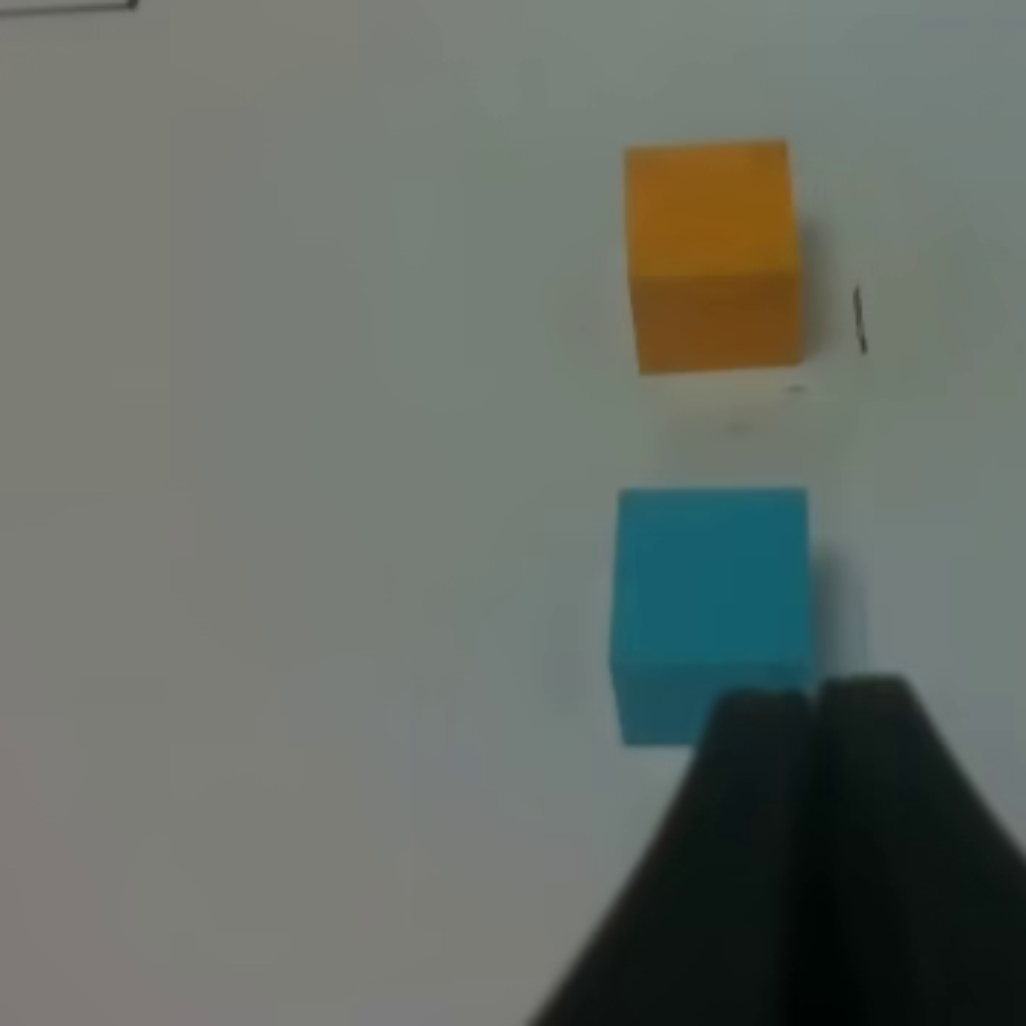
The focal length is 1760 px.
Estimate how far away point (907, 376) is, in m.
0.428
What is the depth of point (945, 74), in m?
0.489
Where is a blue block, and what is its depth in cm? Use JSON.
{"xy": [710, 558], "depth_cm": 36.4}
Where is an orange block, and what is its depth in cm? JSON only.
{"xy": [716, 277], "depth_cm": 40.4}
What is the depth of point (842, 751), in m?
0.104
